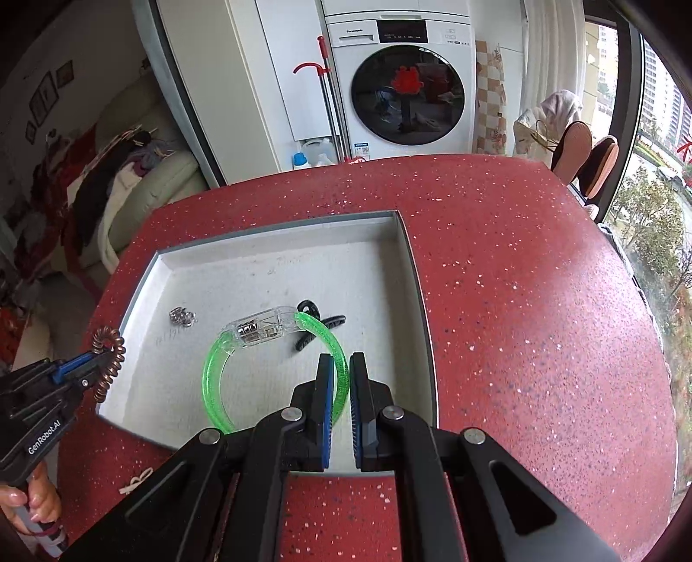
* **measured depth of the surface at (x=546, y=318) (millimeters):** 181
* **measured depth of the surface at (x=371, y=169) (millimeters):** 359
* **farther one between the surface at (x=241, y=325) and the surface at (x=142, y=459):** surface at (x=142, y=459)
